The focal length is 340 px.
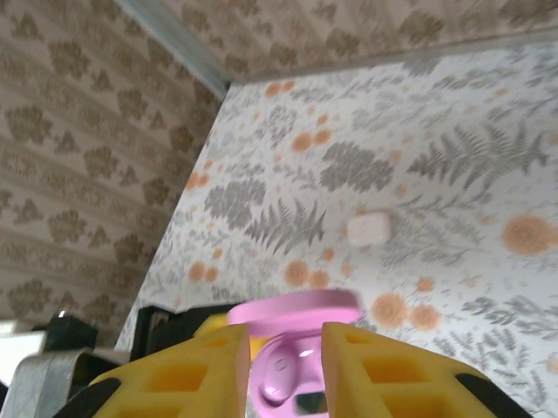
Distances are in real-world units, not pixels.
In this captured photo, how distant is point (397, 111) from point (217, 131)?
411mm

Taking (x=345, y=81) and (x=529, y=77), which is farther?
(x=345, y=81)

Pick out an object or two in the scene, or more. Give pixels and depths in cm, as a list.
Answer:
- case (291,387): 14.8 cm

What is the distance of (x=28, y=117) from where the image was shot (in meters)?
0.585

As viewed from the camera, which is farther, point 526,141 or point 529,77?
point 529,77

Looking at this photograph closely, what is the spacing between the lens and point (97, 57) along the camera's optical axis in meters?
0.656

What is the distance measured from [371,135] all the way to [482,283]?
269mm

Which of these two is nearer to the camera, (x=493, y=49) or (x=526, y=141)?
(x=526, y=141)

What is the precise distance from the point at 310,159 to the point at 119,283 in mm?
507

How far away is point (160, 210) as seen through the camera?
807 mm

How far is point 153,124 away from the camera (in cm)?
76.5

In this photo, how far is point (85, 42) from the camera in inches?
25.09

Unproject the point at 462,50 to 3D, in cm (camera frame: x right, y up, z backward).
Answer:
(27.4, 23.9, -51.0)

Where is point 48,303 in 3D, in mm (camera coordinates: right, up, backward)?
(-446, -182, -644)

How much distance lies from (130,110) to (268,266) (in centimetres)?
46.2

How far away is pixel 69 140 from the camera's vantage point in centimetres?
63.9

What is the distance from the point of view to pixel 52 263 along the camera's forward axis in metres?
0.643

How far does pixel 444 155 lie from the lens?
457mm
